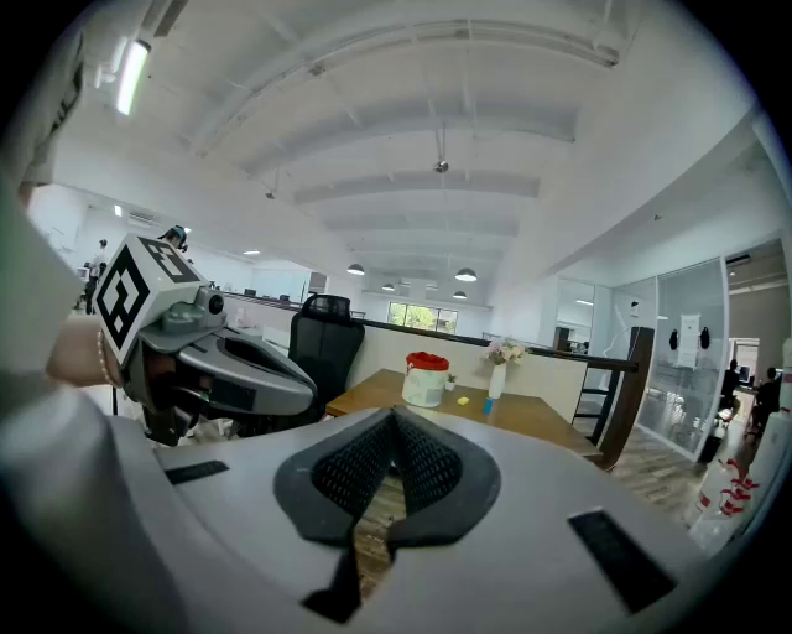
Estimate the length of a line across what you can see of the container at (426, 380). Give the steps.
Real span ≈ 18.3 cm
Edge pixels: (405, 377), (448, 382)
Span in pixels = √((448 − 405)² + (382 − 377)²) = 43 px
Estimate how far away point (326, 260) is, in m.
5.386
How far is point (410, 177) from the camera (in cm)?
299.4
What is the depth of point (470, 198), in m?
3.185
